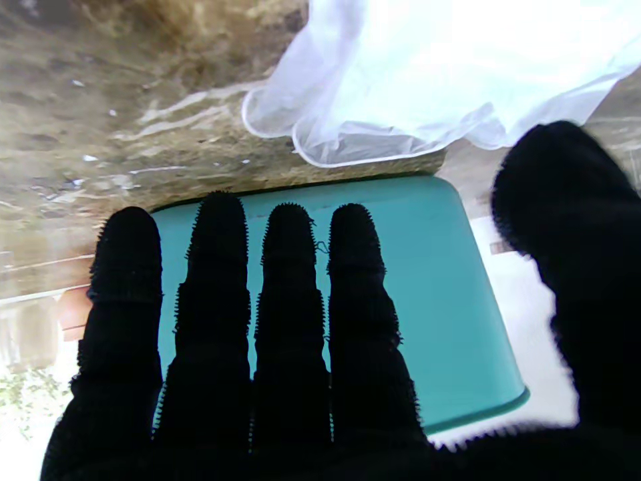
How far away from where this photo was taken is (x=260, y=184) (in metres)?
0.211

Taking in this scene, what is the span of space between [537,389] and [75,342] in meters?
0.714

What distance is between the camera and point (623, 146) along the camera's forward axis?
0.302 m

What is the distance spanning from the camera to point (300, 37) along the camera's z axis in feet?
0.326

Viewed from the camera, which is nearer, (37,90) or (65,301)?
(37,90)

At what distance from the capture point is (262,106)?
0.127 metres

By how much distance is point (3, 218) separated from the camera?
0.181m

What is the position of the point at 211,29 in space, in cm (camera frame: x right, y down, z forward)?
(-2.8, -5.4, 9.0)

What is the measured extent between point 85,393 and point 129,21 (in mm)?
90

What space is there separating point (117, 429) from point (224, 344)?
0.100 feet

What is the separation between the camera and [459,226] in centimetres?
24.6

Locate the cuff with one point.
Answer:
(429, 81)

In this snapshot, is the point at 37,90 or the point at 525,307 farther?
the point at 525,307

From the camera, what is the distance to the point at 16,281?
357 millimetres

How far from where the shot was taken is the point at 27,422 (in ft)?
1.568

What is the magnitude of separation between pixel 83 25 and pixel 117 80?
21mm

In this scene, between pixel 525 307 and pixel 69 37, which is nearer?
pixel 69 37

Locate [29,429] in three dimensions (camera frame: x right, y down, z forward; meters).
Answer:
(-0.409, 0.267, 0.477)
